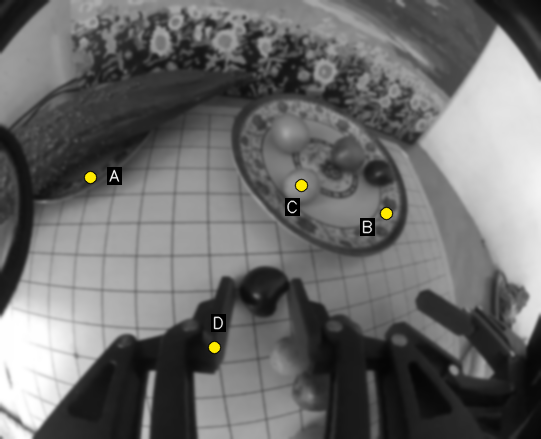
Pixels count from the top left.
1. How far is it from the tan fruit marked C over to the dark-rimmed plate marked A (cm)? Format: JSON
{"result_cm": 15.4}
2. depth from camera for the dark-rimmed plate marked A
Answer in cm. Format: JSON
{"result_cm": 11.7}
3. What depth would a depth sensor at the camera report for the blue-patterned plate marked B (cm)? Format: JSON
{"result_cm": 18.5}
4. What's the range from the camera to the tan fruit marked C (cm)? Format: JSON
{"result_cm": 14.5}
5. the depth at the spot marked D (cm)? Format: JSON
{"result_cm": 6.9}
